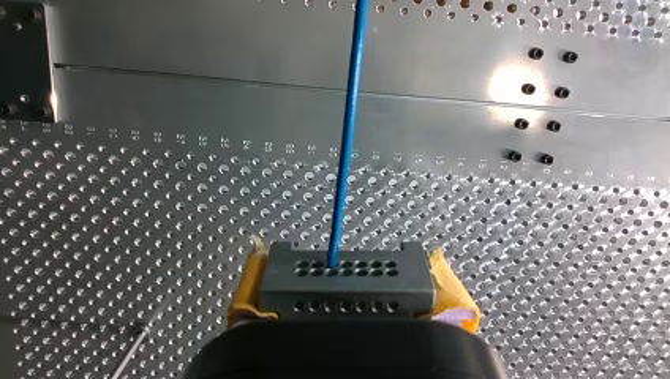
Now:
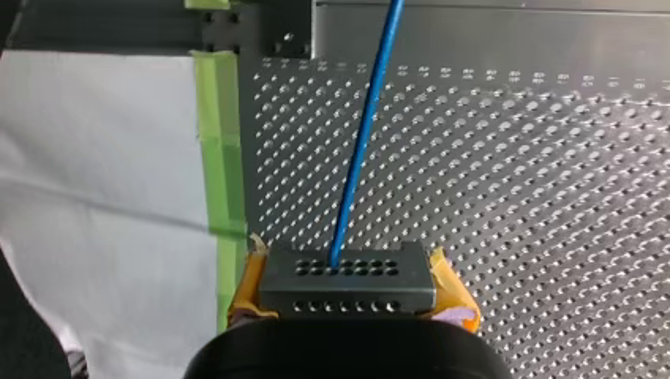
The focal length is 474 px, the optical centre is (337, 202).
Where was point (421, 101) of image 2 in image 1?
[181, 167]
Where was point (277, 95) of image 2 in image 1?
[18, 159]
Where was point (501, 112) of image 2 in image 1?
[260, 178]
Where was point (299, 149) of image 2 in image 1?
[51, 217]
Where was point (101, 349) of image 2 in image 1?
out of view
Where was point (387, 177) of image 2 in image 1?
[154, 244]
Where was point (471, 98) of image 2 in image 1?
[230, 165]
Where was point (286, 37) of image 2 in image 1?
[22, 98]
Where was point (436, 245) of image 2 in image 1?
[213, 309]
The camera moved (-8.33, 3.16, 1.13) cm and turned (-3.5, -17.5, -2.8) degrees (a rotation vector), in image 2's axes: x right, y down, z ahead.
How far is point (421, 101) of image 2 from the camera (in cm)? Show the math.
Same point in image 1: (181, 167)
Lens distortion: small
With the camera's turn undone = (181, 167) rotated by (3.5, 17.5, 2.8) degrees = (333, 136)
Parallax in x = 333 - 421 = -88 px
Pixels from centre = 333 - 337 = -4 px
Depth = (focal length * move right - pixels from centre * move ahead) / parallax = (474 * (-8.33) - (-4) * 1.13) / (-88) = (-3948.42 - (-4.52)) / (-88) = -3943.9 / (-88) = 44.8 cm
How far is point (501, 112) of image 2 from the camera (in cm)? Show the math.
Same point in image 1: (260, 178)
Lens distortion: small
With the camera's turn undone = (260, 178) rotated by (3.5, 17.5, 2.8) degrees = (408, 149)
Parallax in x = 408 - 501 = -93 px
Pixels from centre = 408 - 337 = 71 px
Depth = (focal length * move right - pixels from centre * move ahead) / parallax = (474 * (-8.33) - 71 * 1.13) / (-93) = (-3948.42 - 80.23) / (-93) = -4028.65 / (-93) = 43.3 cm
